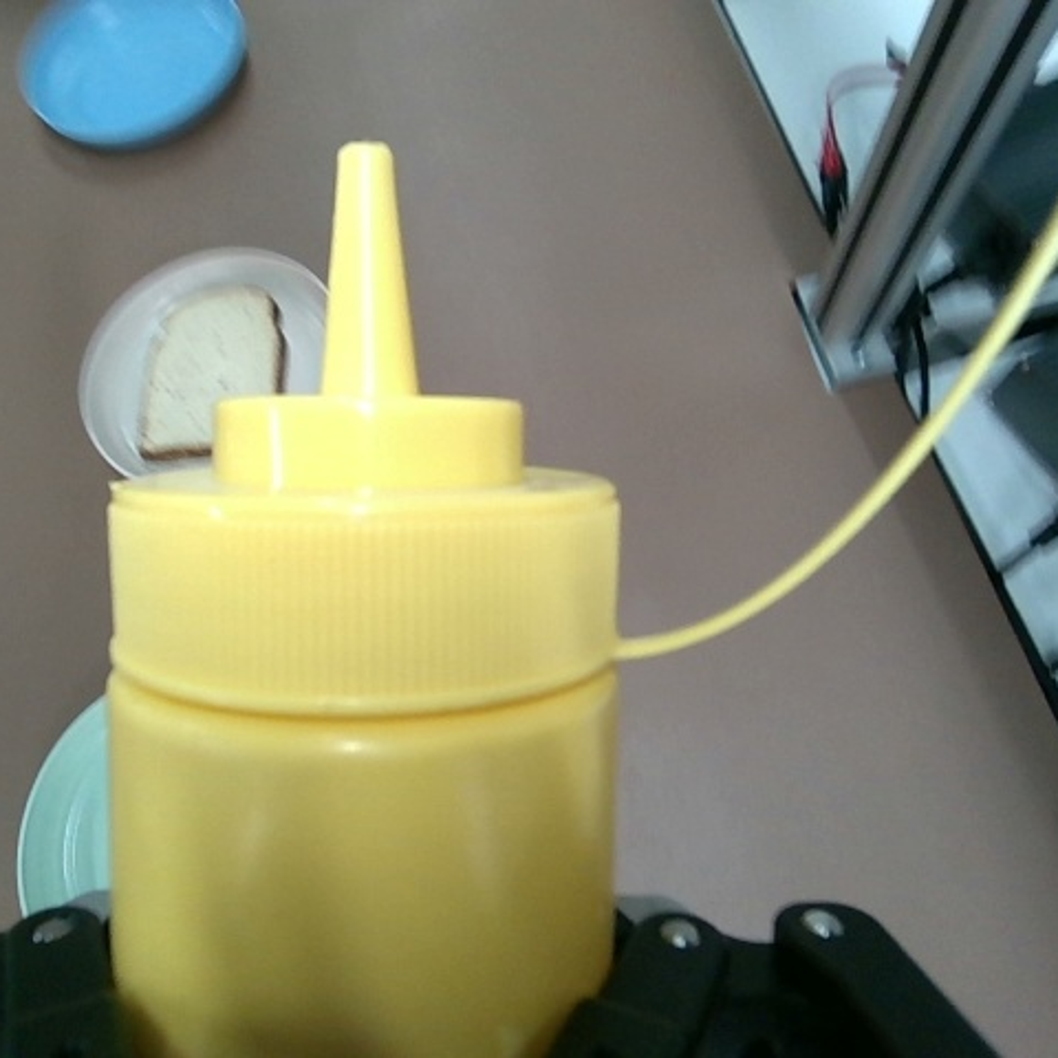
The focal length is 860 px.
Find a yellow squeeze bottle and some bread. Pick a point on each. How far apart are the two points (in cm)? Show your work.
Yellow squeeze bottle: pixel (364, 695), depth ≈ 8.1 cm
Bread: pixel (221, 347), depth ≈ 62.2 cm
Offset in the image plane ≈ 22.1 cm
Depth offset = 62.2 − 8.1 = 54.1 cm
Distance = √(offset in the image plane² + depth offset²) = √(22.1² + 54.1²) = 58.4 cm
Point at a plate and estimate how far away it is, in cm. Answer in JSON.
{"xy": [113, 71], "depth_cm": 76.2}
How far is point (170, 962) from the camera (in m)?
0.090
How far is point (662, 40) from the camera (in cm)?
69.5
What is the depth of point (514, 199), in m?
0.657
